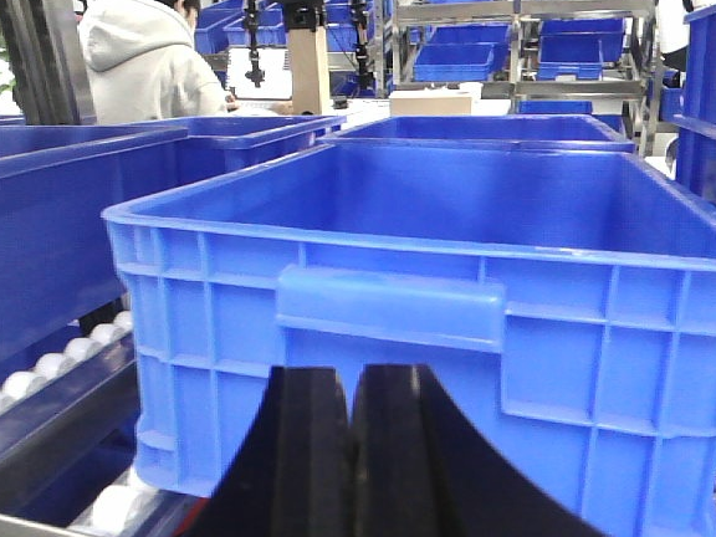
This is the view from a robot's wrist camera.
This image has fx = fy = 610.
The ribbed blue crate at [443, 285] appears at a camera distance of 26.6 cm.
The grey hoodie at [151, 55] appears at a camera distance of 135.6 cm.
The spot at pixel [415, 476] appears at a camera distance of 8.5 cm.
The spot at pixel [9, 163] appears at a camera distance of 49.1 cm.
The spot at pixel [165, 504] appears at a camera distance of 39.3 cm.
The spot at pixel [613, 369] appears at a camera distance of 27.2 cm.
